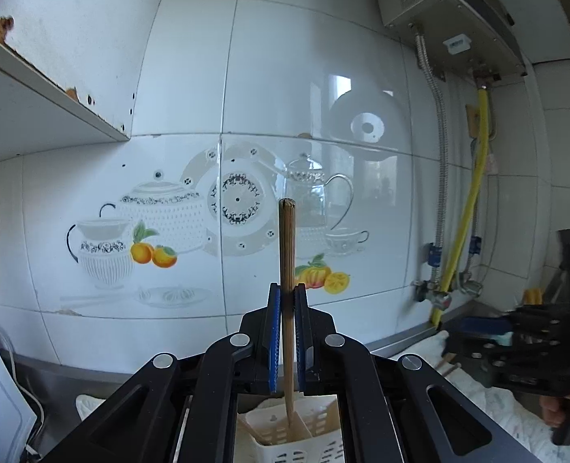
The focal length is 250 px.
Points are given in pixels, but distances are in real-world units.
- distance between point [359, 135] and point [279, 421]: 42.8 cm
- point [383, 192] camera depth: 39.0 cm
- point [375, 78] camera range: 35.5 cm
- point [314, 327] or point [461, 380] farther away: Point [461, 380]
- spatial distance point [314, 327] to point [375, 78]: 43.0 cm
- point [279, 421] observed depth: 25.1 cm
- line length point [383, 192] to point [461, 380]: 46.7 cm
